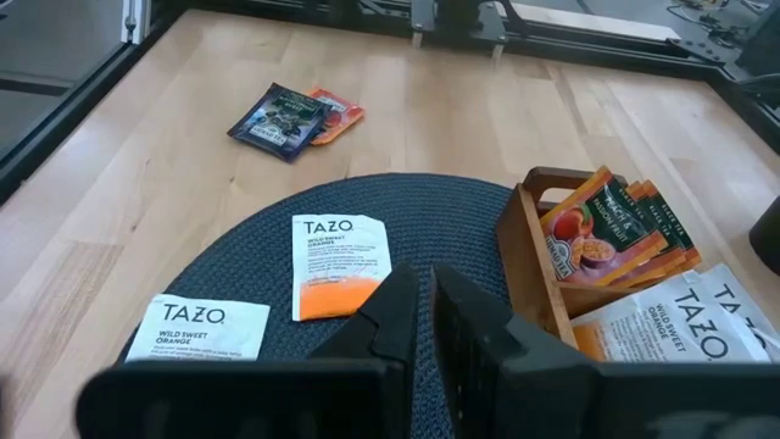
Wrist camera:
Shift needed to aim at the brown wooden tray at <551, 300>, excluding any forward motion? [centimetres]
Right by 8.0 cm, down by 6.4 cm.
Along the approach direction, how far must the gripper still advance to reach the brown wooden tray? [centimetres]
9.3 cm.
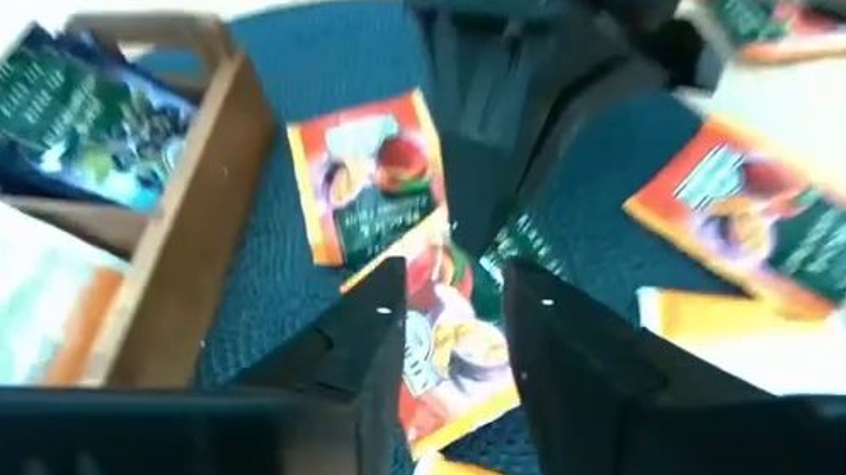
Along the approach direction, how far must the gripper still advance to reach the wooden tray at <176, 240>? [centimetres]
7.4 cm.
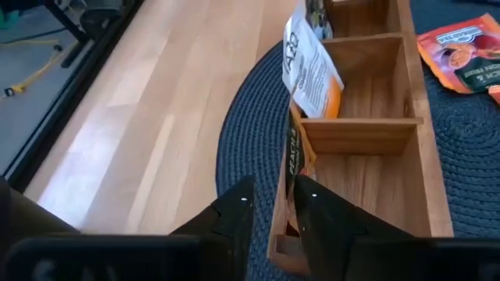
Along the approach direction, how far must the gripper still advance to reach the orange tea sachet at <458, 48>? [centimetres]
12.7 cm.
